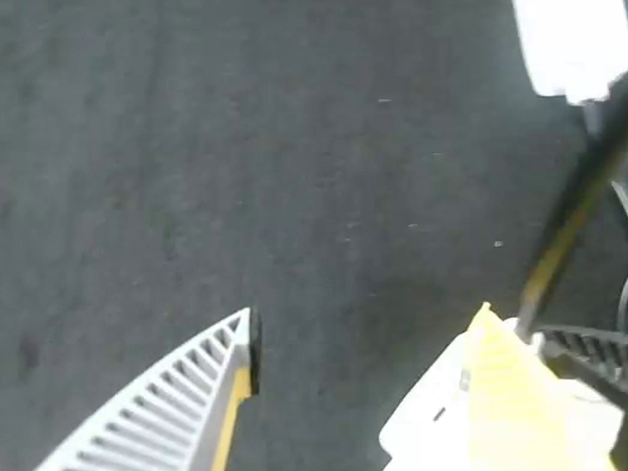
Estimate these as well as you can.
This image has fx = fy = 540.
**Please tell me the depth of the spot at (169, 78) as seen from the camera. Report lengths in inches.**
approx. 8.5 in

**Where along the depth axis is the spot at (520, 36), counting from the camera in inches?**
approx. 8.7 in

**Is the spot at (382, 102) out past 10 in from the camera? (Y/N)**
N

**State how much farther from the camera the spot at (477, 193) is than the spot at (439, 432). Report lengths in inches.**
approx. 1.1 in

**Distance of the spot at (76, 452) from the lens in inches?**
approx. 3.2 in

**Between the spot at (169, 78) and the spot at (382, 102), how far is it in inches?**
approx. 3.4 in

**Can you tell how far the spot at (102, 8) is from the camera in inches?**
approx. 8.8 in

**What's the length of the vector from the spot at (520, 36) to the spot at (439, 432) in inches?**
approx. 6.0 in

